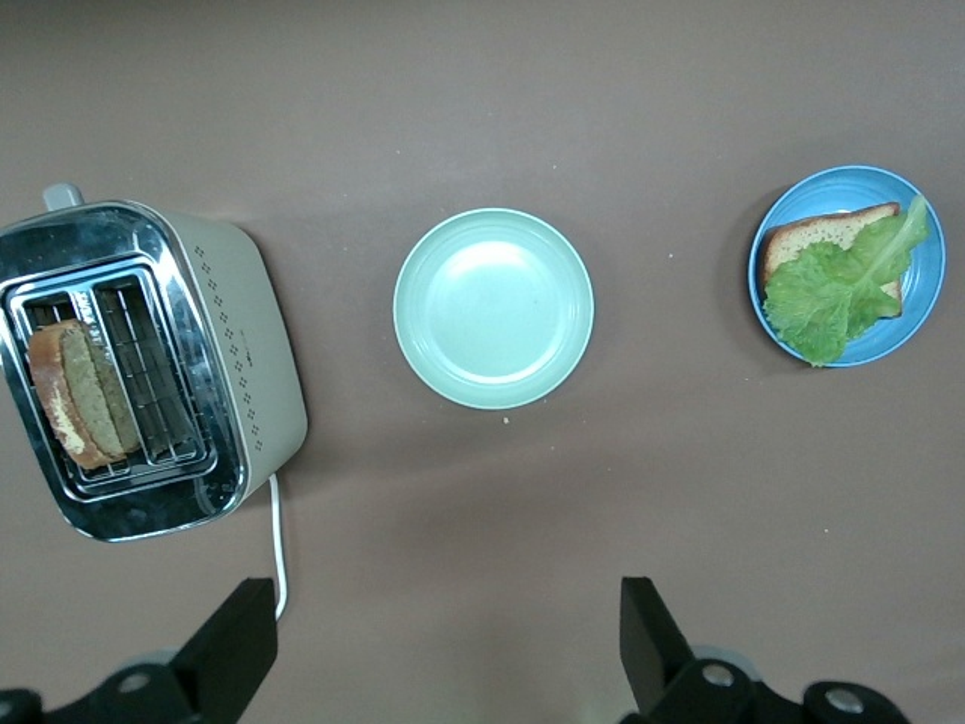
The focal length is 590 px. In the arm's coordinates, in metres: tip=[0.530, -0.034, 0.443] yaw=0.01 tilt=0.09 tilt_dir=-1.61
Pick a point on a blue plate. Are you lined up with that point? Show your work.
Blue plate: at (493, 293)
Where the gripper would land: (479, 354)
Error right in the image ≈ 0.016 m
Error up in the image ≈ 0.062 m
Image right, in the arm's axes = (cos(yaw), sin(yaw)) = (cos(0.01), sin(0.01)) = (1.000, 0.010)
Image up, in the arm's axes = (-sin(yaw), cos(yaw)) = (-0.010, 1.000)
Move = error right · image right + error up · image up = 0.016 · (1.000, 0.010) + 0.062 · (-0.010, 1.000) = (0.015, 0.062) m
Target = tip + move = (0.530, -0.034) + (0.015, 0.062) = (0.545, 0.028) m
Length of the move = √(0.015² + 0.062²) = 0.064 m
Lined up (within 0.02 m)? 0.064 ≥ 0.02, so no
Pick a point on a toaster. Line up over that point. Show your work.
Toaster: at (169, 287)
Where the gripper would land: (479, 354)
Error right in the image ≈ -0.217 m
Error up in the image ≈ 0.079 m
Image right, in the arm's axes = (cos(yaw), sin(yaw)) = (cos(0.01), sin(0.01)) = (1.000, 0.010)
Image up, in the arm's axes = (-sin(yaw), cos(yaw)) = (-0.010, 1.000)
Move = error right · image right + error up · image up = -0.217 · (1.000, 0.010) + 0.079 · (-0.010, 1.000) = (-0.218, 0.077) m
Target = tip + move = (0.530, -0.034) + (-0.218, 0.077) = (0.312, 0.043) m
Length of the move = √((-0.218)² + 0.077²) = 0.231 m
Lined up before moving (within 0.02 m)? 0.231 ≥ 0.02, so no
